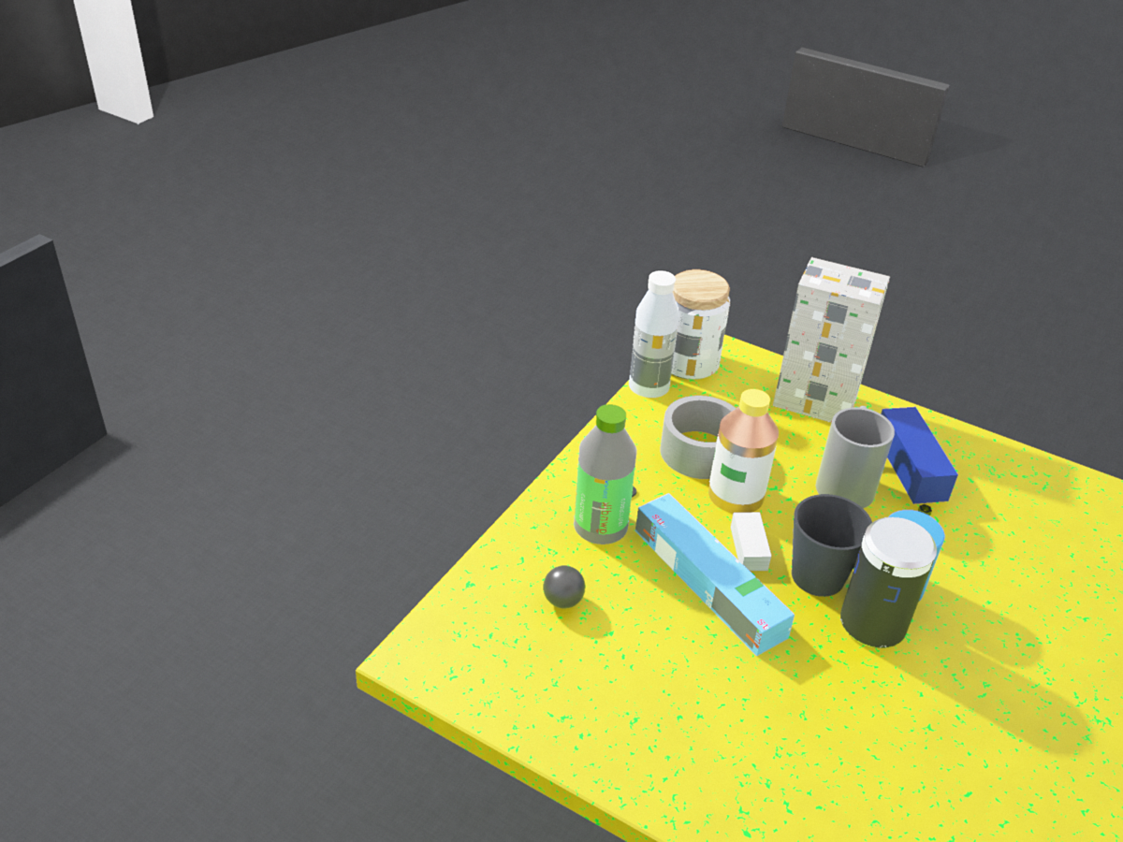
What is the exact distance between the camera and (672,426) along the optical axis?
1269 mm

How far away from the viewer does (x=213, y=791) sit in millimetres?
1671

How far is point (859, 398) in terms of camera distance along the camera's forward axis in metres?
1.403

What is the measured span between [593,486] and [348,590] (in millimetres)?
970

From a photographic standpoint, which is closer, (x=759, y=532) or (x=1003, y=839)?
(x=1003, y=839)

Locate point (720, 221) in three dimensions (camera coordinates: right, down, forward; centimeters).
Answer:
(43.5, -54.7, 306.1)

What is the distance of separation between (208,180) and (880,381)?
1.891 meters

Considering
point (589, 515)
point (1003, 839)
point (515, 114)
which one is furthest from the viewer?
point (515, 114)

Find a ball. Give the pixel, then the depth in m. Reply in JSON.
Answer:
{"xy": [563, 587], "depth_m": 1.089}

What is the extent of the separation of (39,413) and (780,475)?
1477mm

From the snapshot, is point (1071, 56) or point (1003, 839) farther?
point (1071, 56)

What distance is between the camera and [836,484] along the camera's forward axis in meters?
1.231

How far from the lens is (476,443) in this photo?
7.558ft

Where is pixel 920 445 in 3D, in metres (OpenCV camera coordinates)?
(0.409, 0.028, 1.274)

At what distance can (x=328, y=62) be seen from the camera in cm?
377.2

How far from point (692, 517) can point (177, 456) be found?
1396 millimetres

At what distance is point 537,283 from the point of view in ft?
9.125

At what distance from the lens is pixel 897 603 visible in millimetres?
1049
